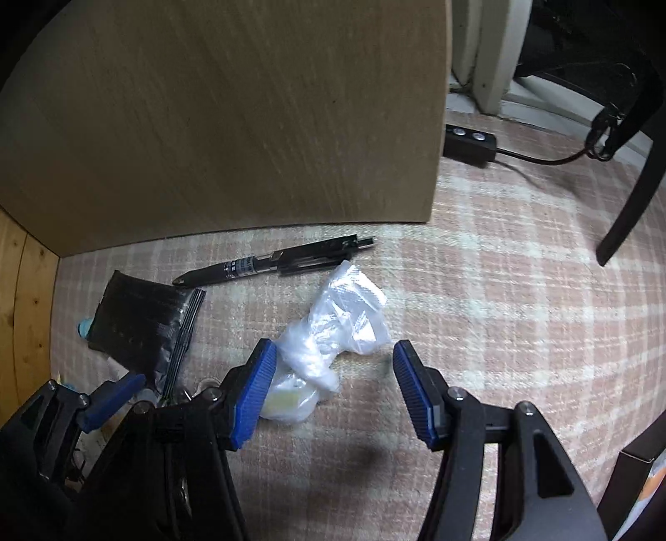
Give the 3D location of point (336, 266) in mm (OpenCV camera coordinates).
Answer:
(3, -7, 142)

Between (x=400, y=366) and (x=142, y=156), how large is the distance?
168mm

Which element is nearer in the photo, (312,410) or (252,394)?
(252,394)

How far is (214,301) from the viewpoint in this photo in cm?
15.0

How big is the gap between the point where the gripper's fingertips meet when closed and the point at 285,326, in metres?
0.029

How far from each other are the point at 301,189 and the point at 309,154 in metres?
0.024

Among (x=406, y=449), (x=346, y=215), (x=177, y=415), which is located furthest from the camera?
(x=346, y=215)

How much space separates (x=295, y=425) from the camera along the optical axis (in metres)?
0.123

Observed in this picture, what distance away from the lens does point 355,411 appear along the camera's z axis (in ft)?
0.388

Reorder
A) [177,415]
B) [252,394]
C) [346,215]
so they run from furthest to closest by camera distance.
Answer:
[346,215] > [252,394] > [177,415]

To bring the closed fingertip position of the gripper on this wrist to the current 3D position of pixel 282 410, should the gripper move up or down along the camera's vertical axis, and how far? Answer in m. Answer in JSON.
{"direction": "down", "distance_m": 0.028}

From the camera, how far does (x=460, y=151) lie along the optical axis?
0.139 m

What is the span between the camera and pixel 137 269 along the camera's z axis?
0.176 m

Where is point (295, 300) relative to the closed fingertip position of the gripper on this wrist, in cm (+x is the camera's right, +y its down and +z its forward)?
(-2.1, -2.4, 1.0)

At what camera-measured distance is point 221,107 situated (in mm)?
82

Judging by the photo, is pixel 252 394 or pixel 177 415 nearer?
pixel 177 415

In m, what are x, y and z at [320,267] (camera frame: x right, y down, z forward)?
(-0.006, -0.006, 0.143)

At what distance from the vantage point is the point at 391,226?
137mm

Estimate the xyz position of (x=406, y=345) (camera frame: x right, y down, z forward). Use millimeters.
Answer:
(33, 29, 106)

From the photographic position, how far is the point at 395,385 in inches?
4.64

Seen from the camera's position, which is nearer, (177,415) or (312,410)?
(177,415)

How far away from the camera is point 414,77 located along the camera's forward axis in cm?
6.9

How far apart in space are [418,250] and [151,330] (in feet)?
0.595

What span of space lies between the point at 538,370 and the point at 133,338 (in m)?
0.269

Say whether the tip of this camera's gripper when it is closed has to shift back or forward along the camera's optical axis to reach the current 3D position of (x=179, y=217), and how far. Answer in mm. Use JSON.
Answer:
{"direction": "forward", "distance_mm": 25}

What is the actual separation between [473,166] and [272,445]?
0.687ft

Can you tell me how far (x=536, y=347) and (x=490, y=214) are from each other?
0.081 m
